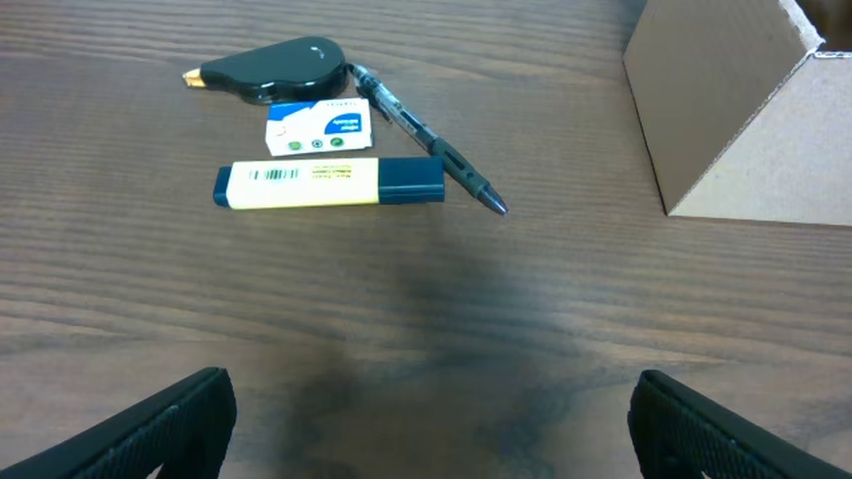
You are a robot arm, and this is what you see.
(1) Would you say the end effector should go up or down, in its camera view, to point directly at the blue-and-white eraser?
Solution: up
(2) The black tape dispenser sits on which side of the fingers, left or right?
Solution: left
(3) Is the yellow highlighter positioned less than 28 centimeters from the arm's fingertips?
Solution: yes
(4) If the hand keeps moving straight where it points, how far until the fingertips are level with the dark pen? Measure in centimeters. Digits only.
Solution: 17.3
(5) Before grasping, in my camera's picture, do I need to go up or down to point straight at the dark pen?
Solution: up
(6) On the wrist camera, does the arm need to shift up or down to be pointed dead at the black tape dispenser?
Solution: up
